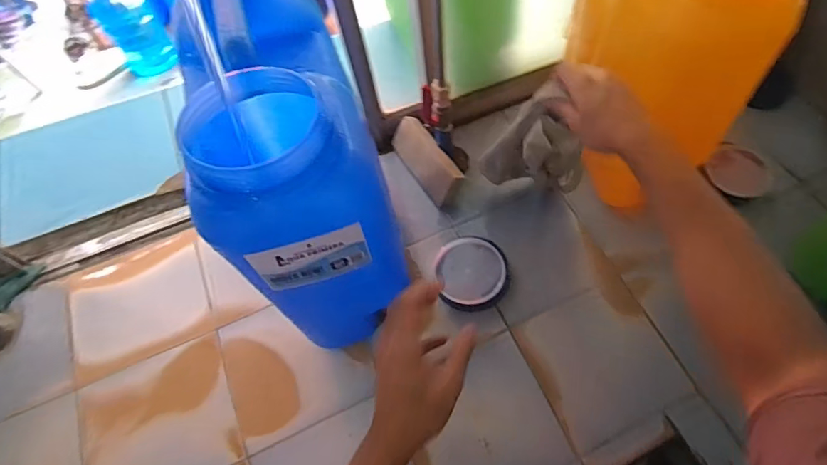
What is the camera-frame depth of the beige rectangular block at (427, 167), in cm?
84.3
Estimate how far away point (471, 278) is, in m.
0.744
